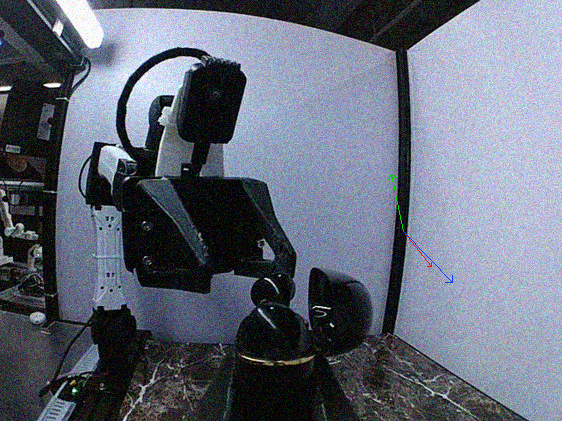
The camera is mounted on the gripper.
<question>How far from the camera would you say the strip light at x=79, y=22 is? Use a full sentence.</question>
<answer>The camera sees the strip light at x=79, y=22 at a depth of 19.6 in.</answer>
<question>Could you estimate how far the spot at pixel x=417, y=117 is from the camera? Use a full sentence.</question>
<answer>Looking through the camera, the spot at pixel x=417, y=117 is about 33.1 in away.</answer>
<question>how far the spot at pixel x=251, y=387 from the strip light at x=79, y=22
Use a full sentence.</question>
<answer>The actual distance between the spot at pixel x=251, y=387 and the strip light at x=79, y=22 is close to 30.7 in.</answer>
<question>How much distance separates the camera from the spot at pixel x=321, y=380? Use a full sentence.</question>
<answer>From where the picture was taken, the spot at pixel x=321, y=380 is about 2.8 in away.</answer>
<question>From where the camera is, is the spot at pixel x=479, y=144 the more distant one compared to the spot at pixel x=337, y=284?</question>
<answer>Yep</answer>
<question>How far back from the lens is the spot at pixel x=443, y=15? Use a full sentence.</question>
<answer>From where the picture was taken, the spot at pixel x=443, y=15 is about 97.5 in away.</answer>
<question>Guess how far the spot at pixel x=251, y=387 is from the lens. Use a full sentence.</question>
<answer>The distance from the camera to the spot at pixel x=251, y=387 is 2.6 in.</answer>
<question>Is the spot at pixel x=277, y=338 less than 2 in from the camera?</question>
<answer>Nope</answer>
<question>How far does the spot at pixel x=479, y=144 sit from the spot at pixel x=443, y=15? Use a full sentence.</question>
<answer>Going straight from the spot at pixel x=443, y=15 to the spot at pixel x=479, y=144 covers 121.8 in.</answer>
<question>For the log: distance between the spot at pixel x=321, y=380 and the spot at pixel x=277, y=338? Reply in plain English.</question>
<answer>Straight-line distance, the spot at pixel x=321, y=380 to the spot at pixel x=277, y=338: 0.7 in.</answer>
